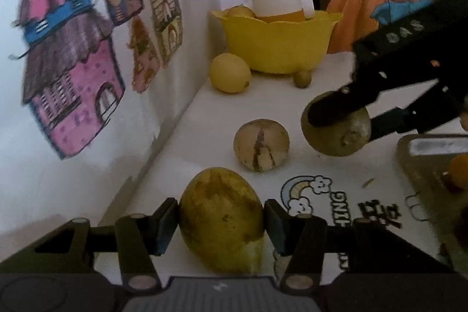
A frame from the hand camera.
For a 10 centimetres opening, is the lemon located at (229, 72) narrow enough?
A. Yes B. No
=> A.
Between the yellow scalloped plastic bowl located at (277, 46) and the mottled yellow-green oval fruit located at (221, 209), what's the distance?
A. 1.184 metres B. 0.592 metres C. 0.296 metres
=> C.
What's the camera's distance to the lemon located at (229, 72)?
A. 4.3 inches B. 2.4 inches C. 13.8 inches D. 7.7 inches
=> C.
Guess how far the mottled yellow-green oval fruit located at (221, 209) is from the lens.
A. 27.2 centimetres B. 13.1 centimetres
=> B.
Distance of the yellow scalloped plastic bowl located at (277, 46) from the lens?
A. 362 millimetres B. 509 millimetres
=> A.
